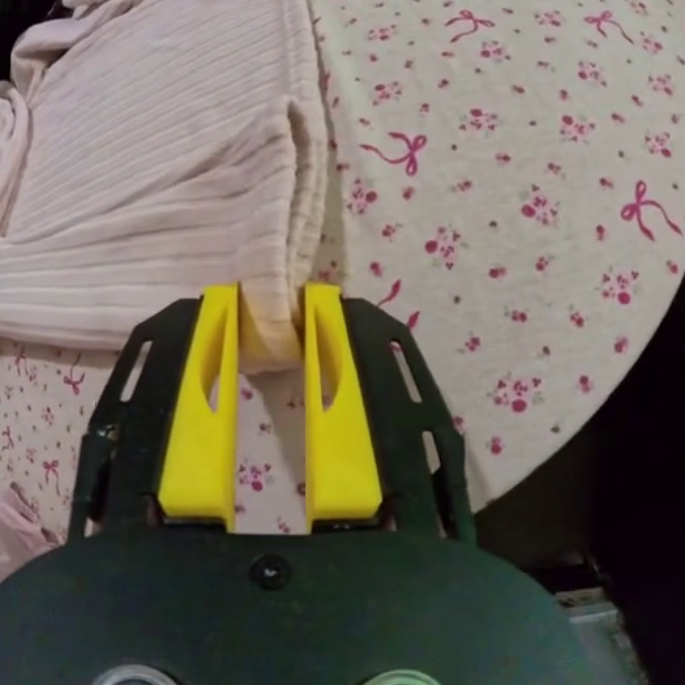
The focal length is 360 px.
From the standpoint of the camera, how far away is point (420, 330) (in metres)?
0.181

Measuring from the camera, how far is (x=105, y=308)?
0.222 m

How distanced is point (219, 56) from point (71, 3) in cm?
47.0

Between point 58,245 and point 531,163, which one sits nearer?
point 531,163

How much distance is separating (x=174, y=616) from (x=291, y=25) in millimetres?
329

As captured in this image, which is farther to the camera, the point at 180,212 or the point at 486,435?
the point at 180,212

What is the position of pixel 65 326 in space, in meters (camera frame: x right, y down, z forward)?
(-0.209, -0.006, 0.226)

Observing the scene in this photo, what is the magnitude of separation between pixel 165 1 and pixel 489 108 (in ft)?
1.382

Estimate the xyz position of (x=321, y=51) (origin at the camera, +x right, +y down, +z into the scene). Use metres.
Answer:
(-0.005, -0.207, 0.211)

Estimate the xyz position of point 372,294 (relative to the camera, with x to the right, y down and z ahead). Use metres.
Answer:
(0.016, -0.024, 0.189)

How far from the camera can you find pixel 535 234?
16.8 cm

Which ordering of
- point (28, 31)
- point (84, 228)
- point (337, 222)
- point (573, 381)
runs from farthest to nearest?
point (28, 31) > point (84, 228) > point (337, 222) > point (573, 381)

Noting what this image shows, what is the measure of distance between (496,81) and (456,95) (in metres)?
0.028

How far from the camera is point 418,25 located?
0.632 feet

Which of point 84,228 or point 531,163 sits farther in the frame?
point 84,228

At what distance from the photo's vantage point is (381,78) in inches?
7.77

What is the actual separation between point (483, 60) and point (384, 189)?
0.112m

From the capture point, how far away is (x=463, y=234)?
7.01 inches

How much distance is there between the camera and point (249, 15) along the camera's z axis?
0.763ft

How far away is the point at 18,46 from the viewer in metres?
0.285

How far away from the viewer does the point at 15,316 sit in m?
0.247

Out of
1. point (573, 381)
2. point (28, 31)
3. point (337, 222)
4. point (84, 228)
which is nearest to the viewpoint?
point (573, 381)
